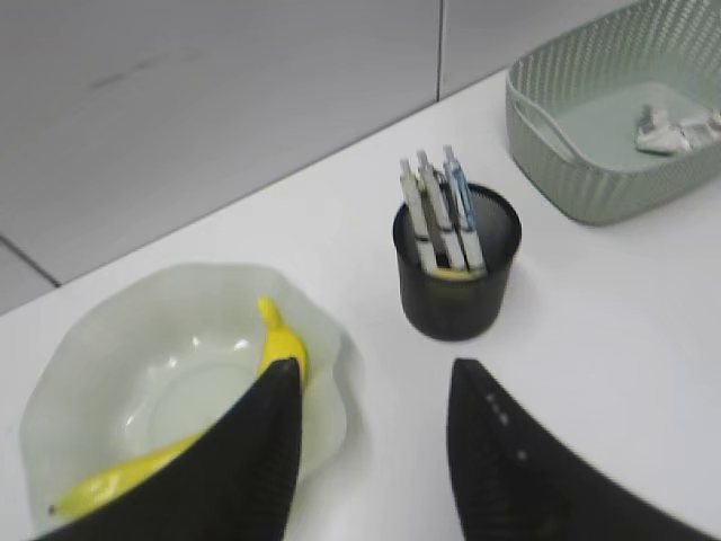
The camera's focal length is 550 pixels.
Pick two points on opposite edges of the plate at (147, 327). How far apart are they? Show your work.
True size ≈ 21.0 cm
Edge pixels: (23, 417), (341, 352)
Apparent size = sqrt((341 - 23)^2 + (417 - 352)^2) = 325 px
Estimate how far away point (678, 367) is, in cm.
39.2
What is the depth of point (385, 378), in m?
0.409
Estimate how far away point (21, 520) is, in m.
0.383
